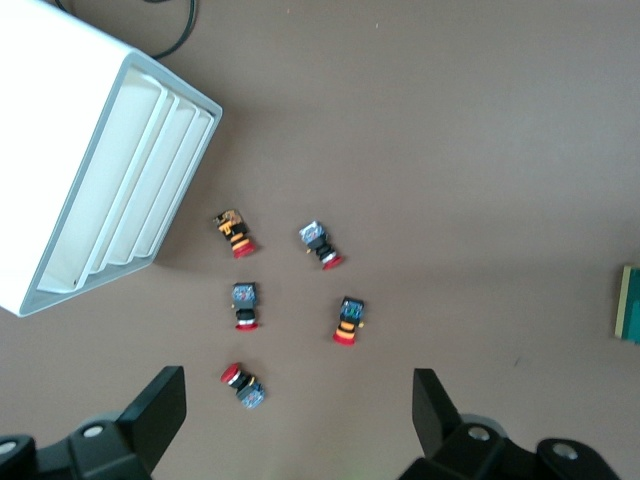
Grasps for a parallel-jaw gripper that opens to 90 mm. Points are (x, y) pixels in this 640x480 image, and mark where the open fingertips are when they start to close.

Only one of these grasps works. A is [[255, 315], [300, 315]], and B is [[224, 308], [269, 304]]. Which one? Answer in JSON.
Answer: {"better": "B", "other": "finger_hits_object"}

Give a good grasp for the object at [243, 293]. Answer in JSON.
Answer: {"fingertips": [[231, 304], [262, 305]]}

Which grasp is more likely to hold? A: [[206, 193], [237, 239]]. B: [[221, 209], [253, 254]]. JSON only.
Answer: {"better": "B", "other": "finger_hits_object"}

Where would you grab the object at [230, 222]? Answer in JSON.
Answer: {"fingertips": [[223, 240], [250, 224]]}

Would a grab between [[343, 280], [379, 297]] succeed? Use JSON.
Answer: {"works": false, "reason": "misses"}

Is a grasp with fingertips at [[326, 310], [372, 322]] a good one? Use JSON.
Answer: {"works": true}

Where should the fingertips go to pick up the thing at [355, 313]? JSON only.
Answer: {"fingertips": [[333, 315], [365, 323]]}

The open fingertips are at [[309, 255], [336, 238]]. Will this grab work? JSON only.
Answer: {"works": true}

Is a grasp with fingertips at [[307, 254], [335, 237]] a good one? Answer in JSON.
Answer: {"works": true}

